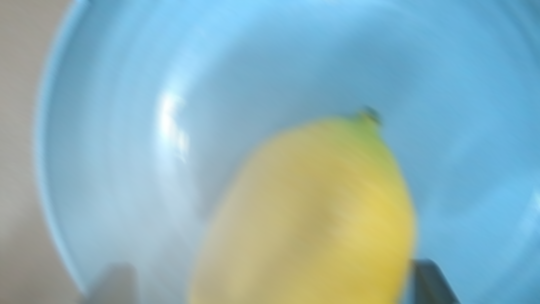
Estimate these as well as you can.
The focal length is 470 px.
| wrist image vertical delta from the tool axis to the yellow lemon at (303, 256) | 0.019 meters up. |
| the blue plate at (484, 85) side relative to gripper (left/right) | Right. |
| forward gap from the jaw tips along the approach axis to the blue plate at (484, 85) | 0.008 meters. |
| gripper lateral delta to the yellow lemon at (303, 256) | 0.010 meters right. |
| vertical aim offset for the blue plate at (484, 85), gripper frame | 0.064 meters up. |
